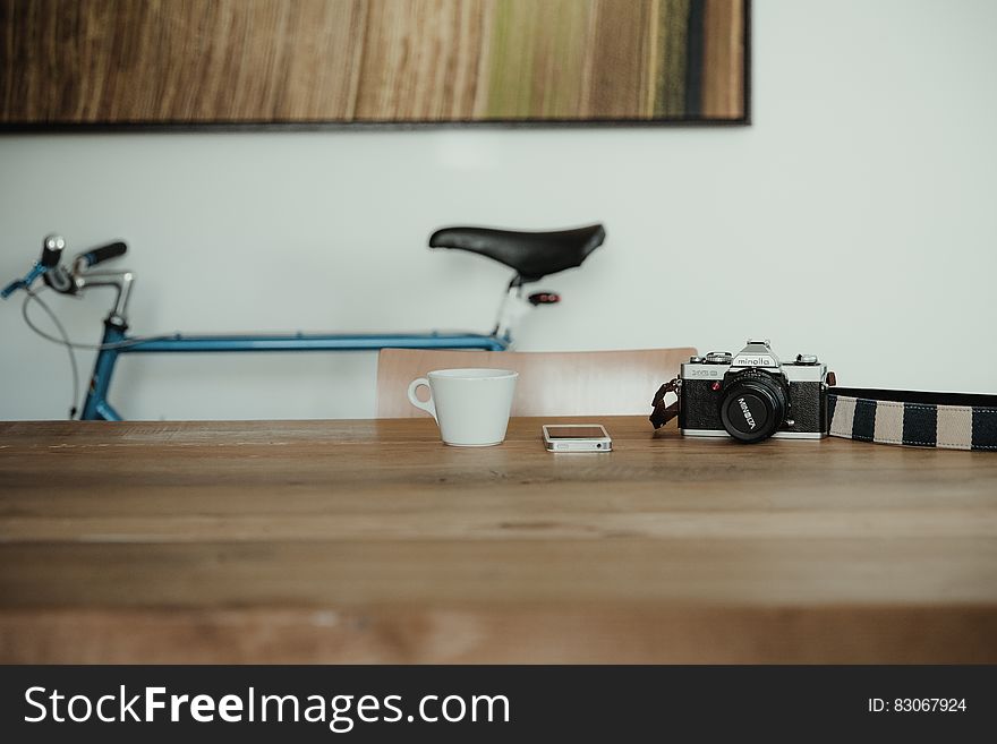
The image puts the vintage film camera at a depth of 107.4 cm.
The white ceramic mug lies at roughly 105.6 cm from the camera.
Comparing how far the wooden chair back and the white smartphone are from the camera, the farther is the wooden chair back.
The depth at the camera lens is 106.8 cm.
The camera sees the spot at pixel (766, 396) at a depth of 106.6 cm.
From the camera, the spot at pixel (173, 44) is more distant than the spot at pixel (601, 632) by 148.7 cm.
In camera coordinates, the spot at pixel (605, 16) has a depth of 213.2 cm.
